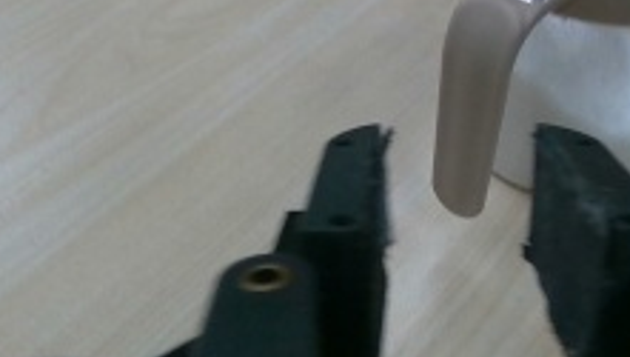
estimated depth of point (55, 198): 23.5 centimeters
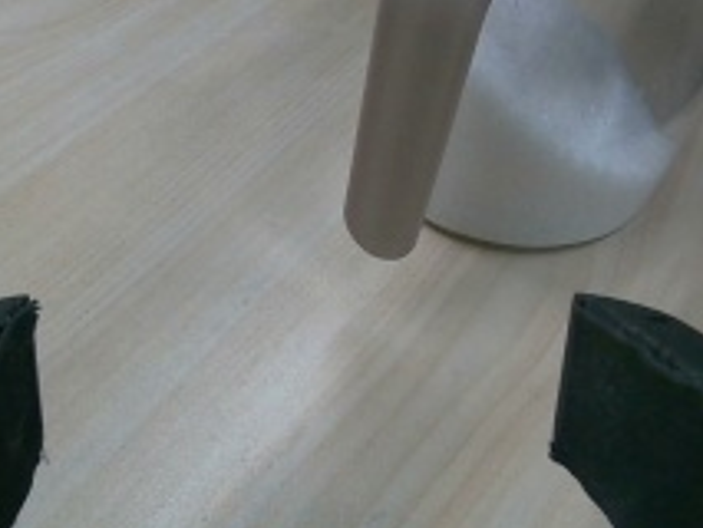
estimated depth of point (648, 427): 8.4 centimeters
